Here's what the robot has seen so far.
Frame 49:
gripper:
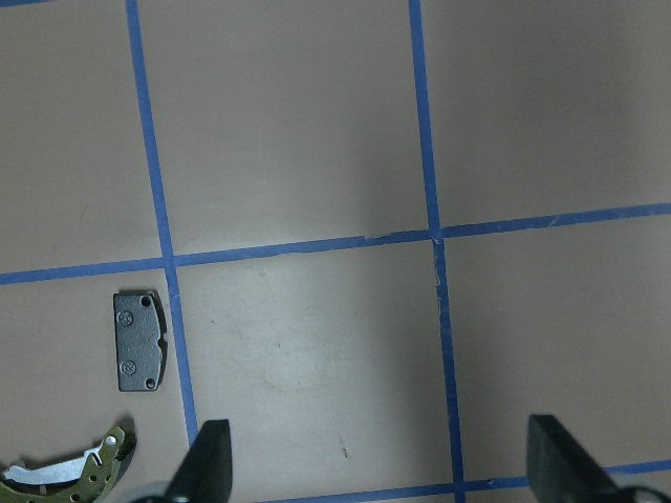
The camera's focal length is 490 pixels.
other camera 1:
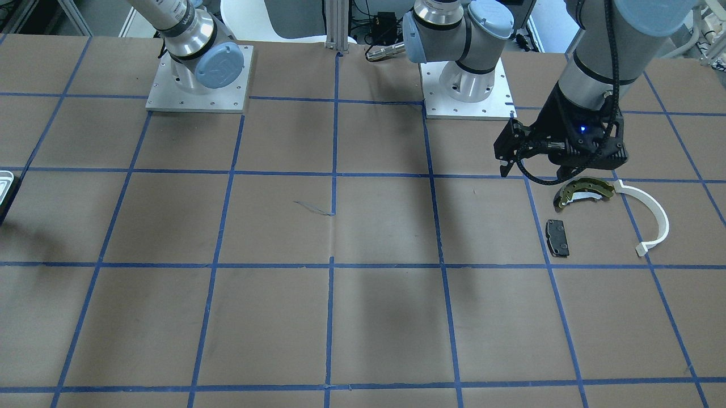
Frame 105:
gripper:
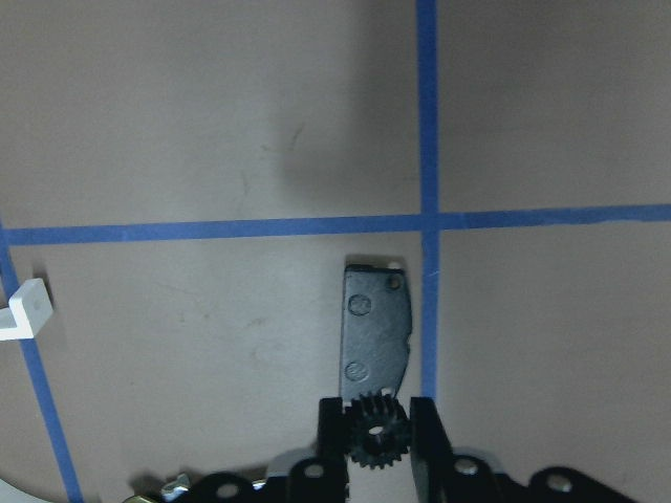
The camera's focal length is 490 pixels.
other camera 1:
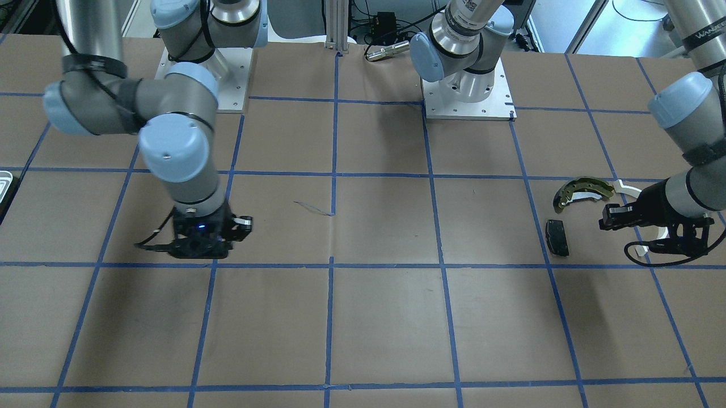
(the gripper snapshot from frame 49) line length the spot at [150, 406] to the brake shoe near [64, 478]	10.0 cm.
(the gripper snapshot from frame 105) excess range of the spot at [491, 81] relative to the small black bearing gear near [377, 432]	9.0 cm.
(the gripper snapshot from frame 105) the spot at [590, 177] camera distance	26.6 cm.
